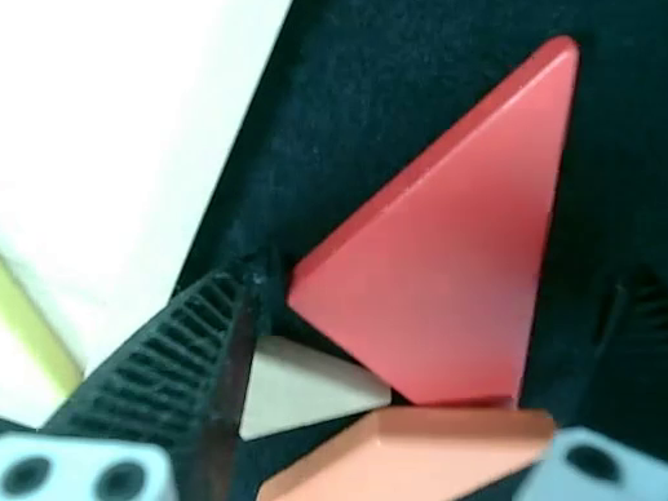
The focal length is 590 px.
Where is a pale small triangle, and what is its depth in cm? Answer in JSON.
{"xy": [300, 388], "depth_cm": 12.4}
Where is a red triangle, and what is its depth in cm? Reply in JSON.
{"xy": [456, 256], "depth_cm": 11.2}
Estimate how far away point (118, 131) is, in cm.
10.9
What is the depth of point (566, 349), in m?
0.129
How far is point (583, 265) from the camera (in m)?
0.121
